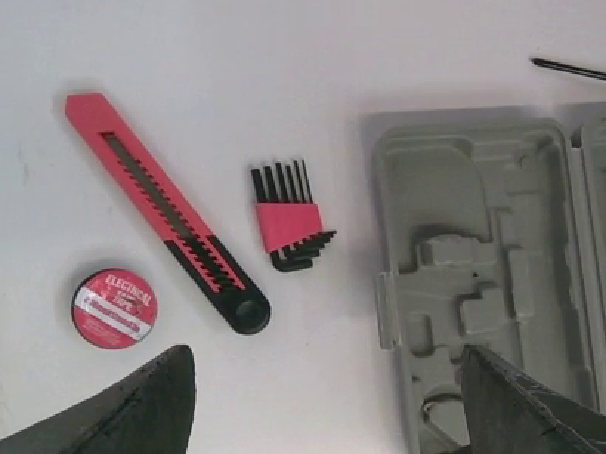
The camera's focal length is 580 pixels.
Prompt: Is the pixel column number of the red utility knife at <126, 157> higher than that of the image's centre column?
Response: no

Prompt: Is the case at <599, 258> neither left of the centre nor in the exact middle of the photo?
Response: yes

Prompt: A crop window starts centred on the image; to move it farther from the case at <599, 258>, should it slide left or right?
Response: left

